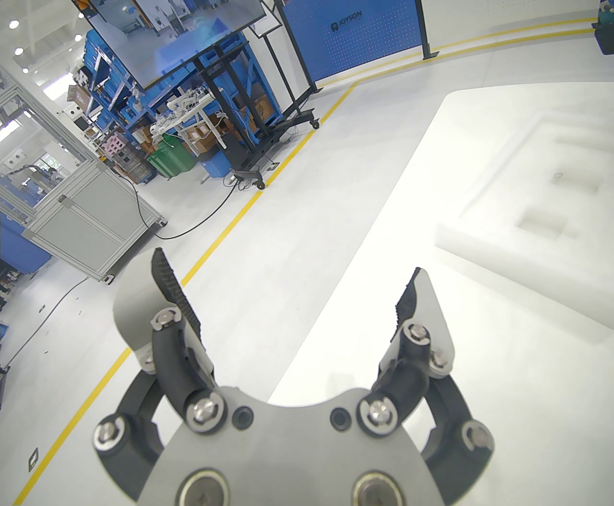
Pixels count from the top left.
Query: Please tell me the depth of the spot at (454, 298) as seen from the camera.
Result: 0.9 feet
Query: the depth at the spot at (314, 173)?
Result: 6.0 feet
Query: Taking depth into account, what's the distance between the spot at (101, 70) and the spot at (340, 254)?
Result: 13.6 feet
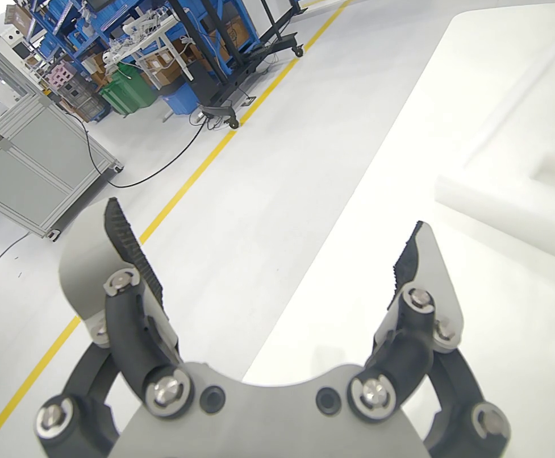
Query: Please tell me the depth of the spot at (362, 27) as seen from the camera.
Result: 6.8 feet
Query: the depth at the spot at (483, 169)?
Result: 0.9 feet
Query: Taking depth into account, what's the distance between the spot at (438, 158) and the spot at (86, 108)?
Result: 19.8 feet
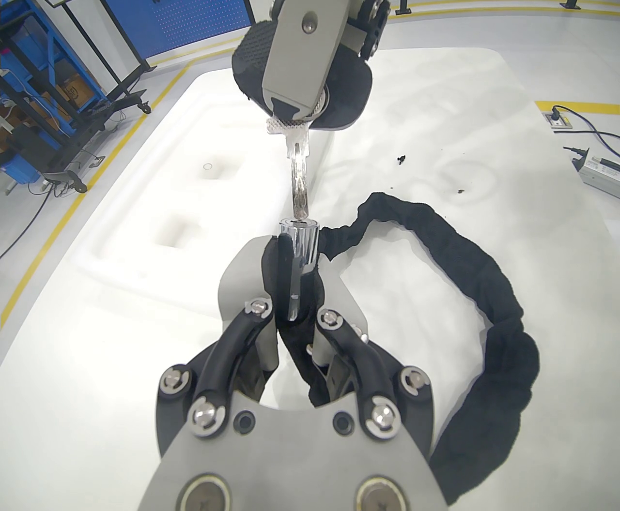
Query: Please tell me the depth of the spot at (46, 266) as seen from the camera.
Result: 4.2 feet
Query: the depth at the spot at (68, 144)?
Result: 5.5 feet
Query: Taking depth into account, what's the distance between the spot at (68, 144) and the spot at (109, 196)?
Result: 7.2 feet
